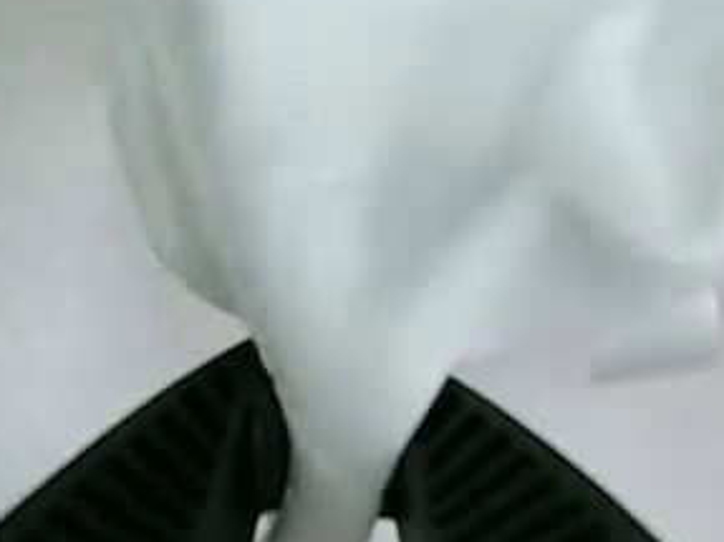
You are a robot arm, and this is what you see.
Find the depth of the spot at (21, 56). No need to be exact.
22 cm from the camera.
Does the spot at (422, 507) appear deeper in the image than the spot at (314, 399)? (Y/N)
N.
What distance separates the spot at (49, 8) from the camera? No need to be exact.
Depth: 21 cm.
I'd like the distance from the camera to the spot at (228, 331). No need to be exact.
It's about 24 cm away.
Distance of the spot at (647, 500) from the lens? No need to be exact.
It's 25 cm away.
